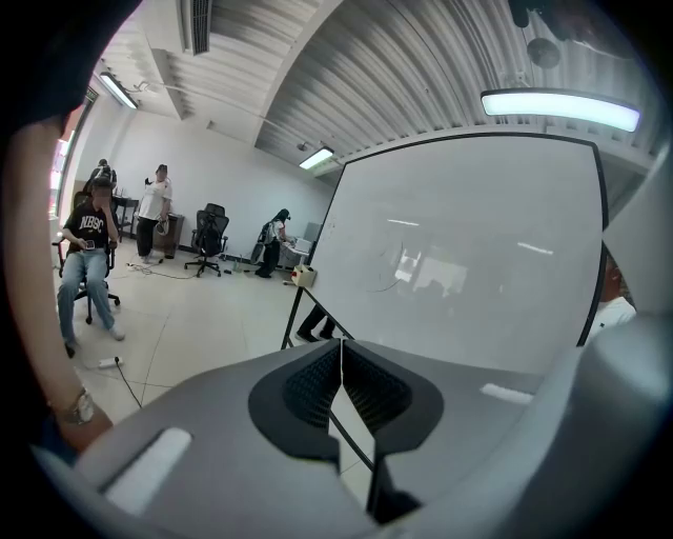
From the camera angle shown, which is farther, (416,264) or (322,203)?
(322,203)

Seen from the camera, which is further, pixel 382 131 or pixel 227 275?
pixel 227 275

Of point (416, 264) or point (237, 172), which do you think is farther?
point (237, 172)

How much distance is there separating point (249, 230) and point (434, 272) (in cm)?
379.6

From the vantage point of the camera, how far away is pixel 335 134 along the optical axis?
83.98 inches

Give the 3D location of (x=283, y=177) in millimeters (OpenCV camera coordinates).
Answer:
(-1324, -2059, 3394)

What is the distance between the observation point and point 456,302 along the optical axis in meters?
0.349

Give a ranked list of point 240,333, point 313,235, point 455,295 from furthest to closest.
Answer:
point 313,235 > point 240,333 > point 455,295

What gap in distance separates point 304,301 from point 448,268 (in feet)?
8.560

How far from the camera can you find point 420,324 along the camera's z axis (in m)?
0.409

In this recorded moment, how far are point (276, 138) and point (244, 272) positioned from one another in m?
2.806

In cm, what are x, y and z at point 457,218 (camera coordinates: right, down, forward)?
(34.0, -13.0, 38.2)

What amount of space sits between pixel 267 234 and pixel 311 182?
1899mm

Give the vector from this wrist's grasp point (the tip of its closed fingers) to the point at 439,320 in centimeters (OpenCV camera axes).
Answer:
(26.1, 10.0, 26.2)

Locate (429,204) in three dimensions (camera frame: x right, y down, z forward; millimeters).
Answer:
(297, -193, 461)

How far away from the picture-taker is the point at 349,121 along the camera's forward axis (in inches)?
68.92

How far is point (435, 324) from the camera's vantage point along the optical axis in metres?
0.376

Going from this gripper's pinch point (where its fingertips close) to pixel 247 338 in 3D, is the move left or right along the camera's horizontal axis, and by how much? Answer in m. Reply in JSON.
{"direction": "left", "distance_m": 0.932}

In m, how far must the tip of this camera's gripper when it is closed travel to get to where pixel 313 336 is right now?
1.922

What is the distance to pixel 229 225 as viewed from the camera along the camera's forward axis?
3038 mm

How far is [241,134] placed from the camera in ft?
7.911

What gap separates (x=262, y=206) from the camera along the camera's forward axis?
3327mm

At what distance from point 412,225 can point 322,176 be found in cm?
413.7

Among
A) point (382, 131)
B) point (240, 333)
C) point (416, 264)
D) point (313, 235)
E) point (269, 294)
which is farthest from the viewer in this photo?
point (313, 235)

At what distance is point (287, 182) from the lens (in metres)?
3.488

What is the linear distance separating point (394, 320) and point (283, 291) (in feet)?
8.739

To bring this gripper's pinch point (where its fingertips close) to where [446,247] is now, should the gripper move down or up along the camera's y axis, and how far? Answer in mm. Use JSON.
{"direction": "up", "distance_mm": 98}
